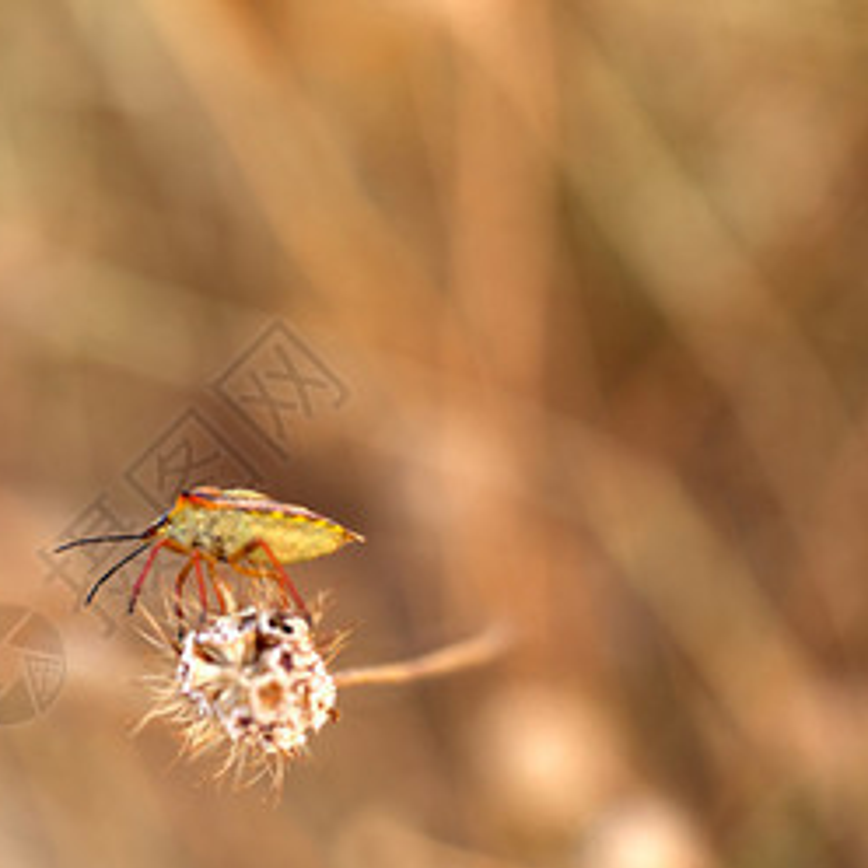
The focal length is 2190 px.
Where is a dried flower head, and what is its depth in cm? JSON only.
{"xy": [250, 687], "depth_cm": 12.4}
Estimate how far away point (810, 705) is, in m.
0.188
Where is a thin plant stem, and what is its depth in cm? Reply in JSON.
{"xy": [432, 663], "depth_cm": 13.7}
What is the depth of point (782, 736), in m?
0.190
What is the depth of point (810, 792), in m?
0.189
